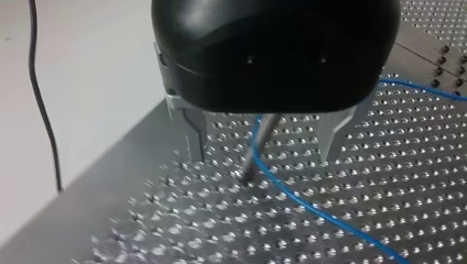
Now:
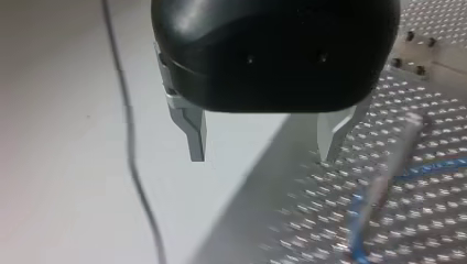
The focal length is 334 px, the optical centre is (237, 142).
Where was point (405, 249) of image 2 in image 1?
[296, 181]
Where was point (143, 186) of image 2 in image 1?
[48, 99]
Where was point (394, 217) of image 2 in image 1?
[292, 154]
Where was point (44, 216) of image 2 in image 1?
out of view
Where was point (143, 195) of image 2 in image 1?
[46, 108]
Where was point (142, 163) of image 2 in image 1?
[49, 76]
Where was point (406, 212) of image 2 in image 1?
[303, 151]
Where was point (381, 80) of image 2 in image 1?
hidden
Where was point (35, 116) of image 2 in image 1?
out of view
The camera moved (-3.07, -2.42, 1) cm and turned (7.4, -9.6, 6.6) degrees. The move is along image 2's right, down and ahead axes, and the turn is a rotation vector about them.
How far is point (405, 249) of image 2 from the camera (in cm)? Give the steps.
In image 1: (296, 181)
Lens distortion: small
Without the rotation = (296, 181) rotated by (-7.4, 9.6, -6.6) degrees = (365, 218)
Parallax in x = 365 - 405 = -40 px
Pixels from centre = 365 - 237 = 128 px
Depth = (focal length · move right - pixels from centre · move ahead) / parallax = (334 · (-3.07) - 128 · 1) / (-40) = (-1025.38 - 128) / (-40) = -1153.38 / (-40) = 28.8 cm
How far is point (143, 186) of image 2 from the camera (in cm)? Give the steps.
In image 1: (48, 99)
Lens distortion: small
Without the rotation = (48, 99) rotated by (-7.4, 9.6, -6.6) degrees = (116, 161)
Parallax in x = 116 - 143 = -27 px
Pixels from centre = 116 - 237 = -121 px
Depth = (focal length · move right - pixels from centre · move ahead) / parallax = (334 · (-3.07) - (-121) · 1) / (-27) = (-1025.38 - (-121)) / (-27) = -904.38 / (-27) = 33.5 cm
